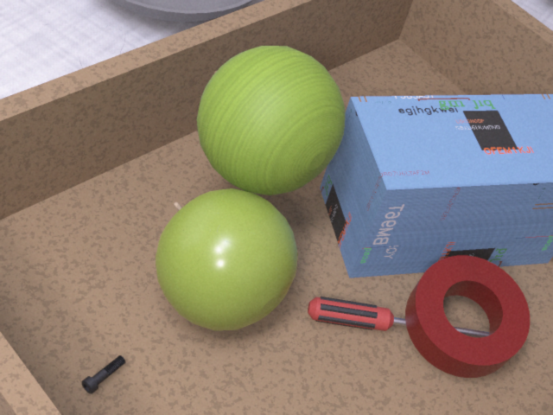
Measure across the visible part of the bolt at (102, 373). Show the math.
Physical size: about 2.3 cm
Edge pixels: (85, 388), (123, 357)
Size in pixels = sqrt((123 - 85)^2 + (388 - 357)^2) = 49 px
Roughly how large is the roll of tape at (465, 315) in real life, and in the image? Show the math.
Physical size: about 6.0 cm
Edge pixels: (424, 274), (509, 359)
Size in pixels = sqrt((509 - 424)^2 + (359 - 274)^2) = 120 px
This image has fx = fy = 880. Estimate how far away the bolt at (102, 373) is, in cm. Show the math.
Distance = focal length * physical size / size in pixels = 880 * 2.3 / 49 = 41.3 cm
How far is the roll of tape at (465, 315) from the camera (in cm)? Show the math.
Distance = focal length * physical size / size in pixels = 880 * 6.0 / 120 = 44.0 cm
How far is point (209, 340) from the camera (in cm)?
44.4
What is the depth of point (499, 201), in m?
0.460
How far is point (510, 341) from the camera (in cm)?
44.7
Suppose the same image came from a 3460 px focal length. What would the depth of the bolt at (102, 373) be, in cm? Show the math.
Distance = focal length * physical size / size in pixels = 3460 * 2.3 / 49 = 162.4 cm
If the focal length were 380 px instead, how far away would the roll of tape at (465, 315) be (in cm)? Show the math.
Distance = focal length * physical size / size in pixels = 380 * 6.0 / 120 = 19.0 cm
